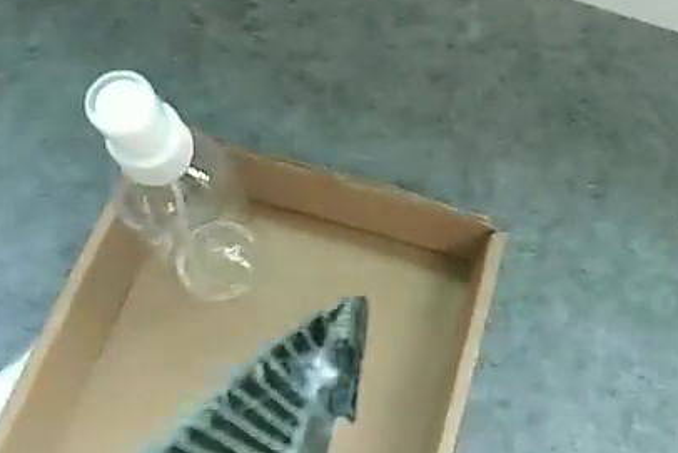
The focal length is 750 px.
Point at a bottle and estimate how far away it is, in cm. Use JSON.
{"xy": [181, 199], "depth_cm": 24.9}
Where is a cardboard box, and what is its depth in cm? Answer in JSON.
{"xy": [129, 355], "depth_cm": 31.1}
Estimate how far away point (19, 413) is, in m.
0.263
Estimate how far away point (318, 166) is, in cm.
35.4
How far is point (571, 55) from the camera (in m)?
0.388
